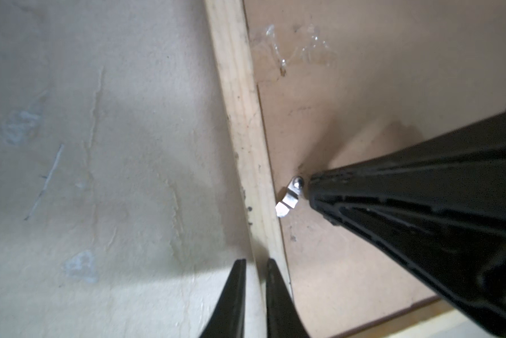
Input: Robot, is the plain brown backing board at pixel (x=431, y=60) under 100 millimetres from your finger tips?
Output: no
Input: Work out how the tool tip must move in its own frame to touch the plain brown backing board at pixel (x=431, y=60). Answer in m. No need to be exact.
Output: It's 0.10 metres right, 0.09 metres up and 0.05 metres forward.
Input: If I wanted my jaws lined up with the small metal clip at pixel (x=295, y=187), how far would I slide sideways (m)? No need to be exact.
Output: 0.02 metres right or so.
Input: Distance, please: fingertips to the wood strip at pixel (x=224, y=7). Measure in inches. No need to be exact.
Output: Something like 4 inches.
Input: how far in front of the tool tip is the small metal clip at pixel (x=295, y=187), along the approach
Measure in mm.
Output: About 25 millimetres, forward only.
